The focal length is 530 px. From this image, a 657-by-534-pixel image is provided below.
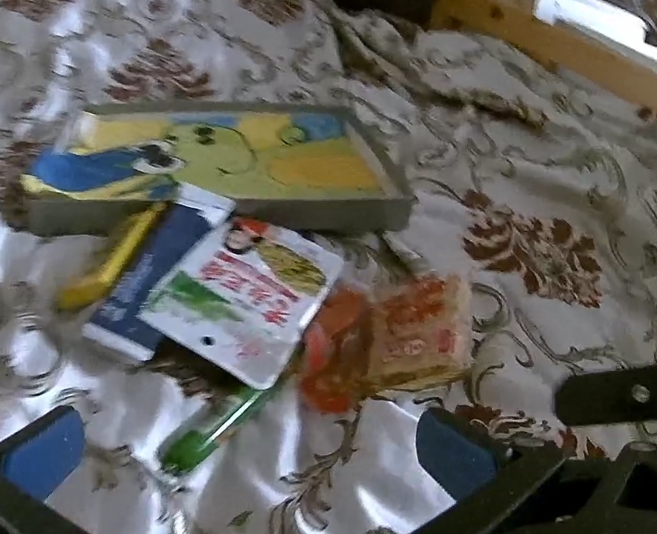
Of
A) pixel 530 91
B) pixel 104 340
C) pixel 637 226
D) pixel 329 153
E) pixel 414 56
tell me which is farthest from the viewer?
pixel 414 56

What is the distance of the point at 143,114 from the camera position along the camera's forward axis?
618 mm

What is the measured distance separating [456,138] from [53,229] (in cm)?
46.7

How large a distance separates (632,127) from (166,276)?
0.576 meters

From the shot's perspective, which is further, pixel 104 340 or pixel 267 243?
pixel 267 243

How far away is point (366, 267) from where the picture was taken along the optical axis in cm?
46.1

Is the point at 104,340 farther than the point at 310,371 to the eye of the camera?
No

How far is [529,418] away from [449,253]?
195 millimetres

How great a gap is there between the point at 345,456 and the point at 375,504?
4.8cm

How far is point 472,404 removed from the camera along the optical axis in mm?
358

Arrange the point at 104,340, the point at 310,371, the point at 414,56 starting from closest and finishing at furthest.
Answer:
the point at 104,340
the point at 310,371
the point at 414,56

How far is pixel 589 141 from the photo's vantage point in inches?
21.10

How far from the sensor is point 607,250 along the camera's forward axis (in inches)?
20.34

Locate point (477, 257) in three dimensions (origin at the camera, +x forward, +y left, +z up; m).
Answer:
(0.489, -0.144, 0.009)

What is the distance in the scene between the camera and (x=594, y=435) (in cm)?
31.7

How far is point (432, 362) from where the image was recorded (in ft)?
1.094

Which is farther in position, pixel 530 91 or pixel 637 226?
pixel 530 91

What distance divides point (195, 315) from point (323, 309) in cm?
10.1

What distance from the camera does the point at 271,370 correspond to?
324mm

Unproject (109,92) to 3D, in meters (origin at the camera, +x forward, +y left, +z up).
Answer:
(0.653, 0.298, 0.248)

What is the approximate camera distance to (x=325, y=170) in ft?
1.904

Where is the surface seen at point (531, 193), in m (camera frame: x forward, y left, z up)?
(0.569, -0.237, 0.085)

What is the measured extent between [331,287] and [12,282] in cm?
24.9
